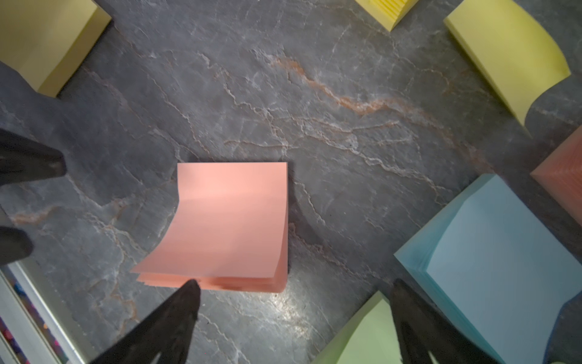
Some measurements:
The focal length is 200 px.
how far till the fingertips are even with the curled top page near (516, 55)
8.5cm.
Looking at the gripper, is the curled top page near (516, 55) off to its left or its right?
Right.
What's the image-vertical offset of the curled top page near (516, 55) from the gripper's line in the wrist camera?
9.5cm up.
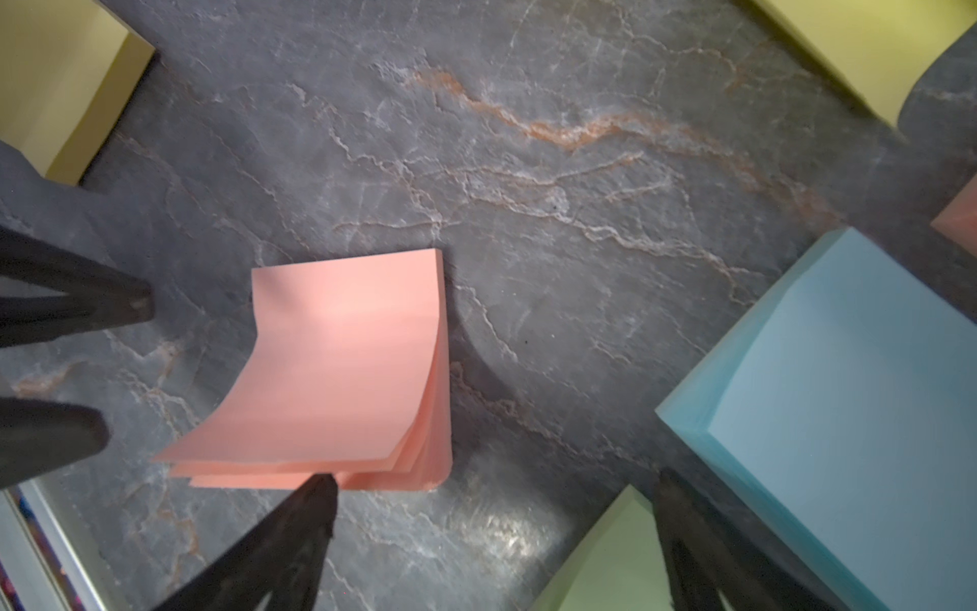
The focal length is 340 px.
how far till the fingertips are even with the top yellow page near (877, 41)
6.8cm.
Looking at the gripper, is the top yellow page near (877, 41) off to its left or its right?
Right.
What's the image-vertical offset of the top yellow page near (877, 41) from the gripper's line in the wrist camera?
10.7cm up.
